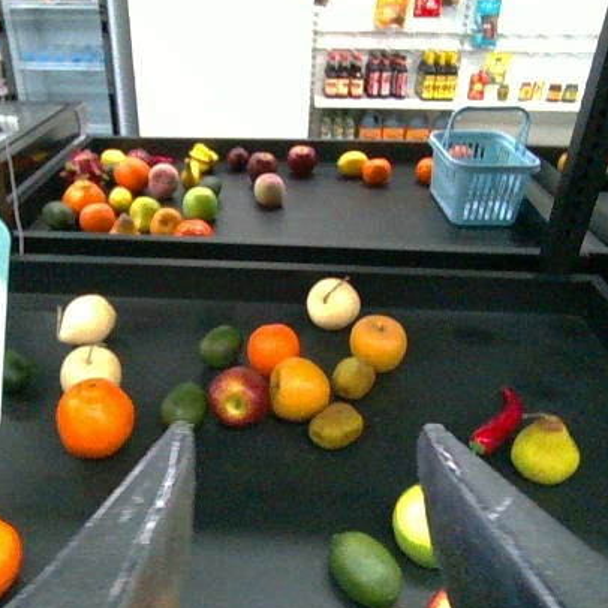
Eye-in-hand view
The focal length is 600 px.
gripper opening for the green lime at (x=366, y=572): 5.6 cm
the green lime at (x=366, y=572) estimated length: 8.1 cm
